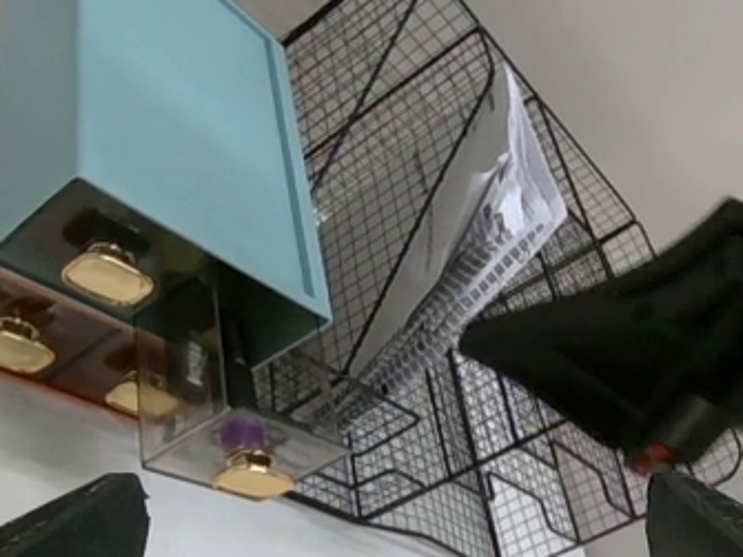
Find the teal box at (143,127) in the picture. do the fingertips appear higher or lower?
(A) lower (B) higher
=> A
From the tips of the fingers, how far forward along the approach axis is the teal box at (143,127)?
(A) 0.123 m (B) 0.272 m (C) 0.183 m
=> B
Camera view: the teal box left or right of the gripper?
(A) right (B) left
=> B
